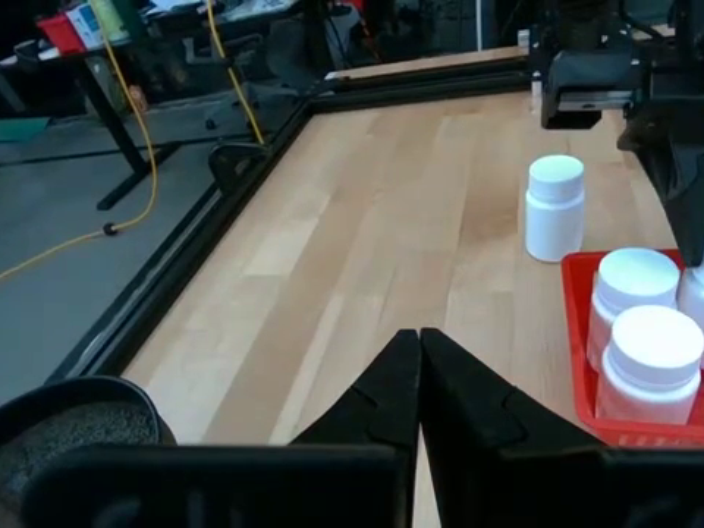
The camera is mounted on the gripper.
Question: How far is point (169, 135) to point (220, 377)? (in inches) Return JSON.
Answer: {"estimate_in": 117.3}

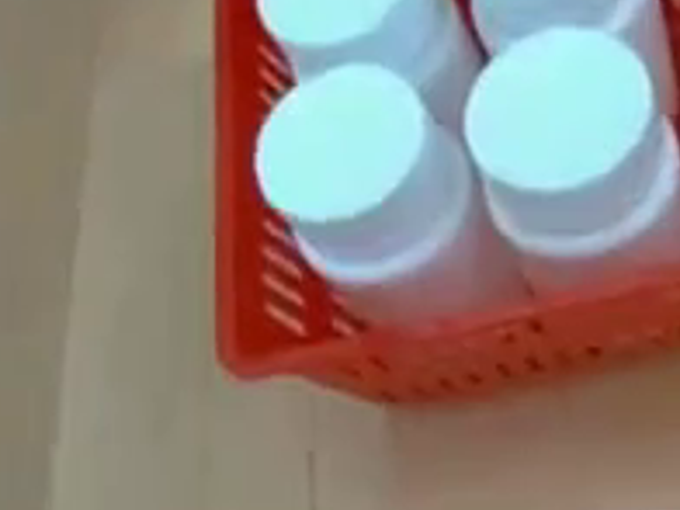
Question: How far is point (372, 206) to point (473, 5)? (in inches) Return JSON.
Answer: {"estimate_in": 2.2}

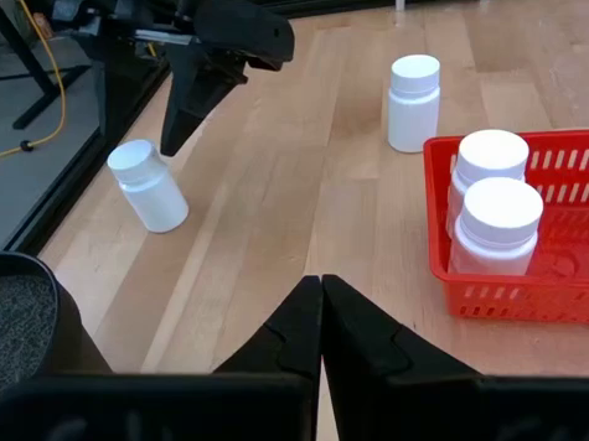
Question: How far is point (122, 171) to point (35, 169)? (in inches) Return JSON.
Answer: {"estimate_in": 77.0}

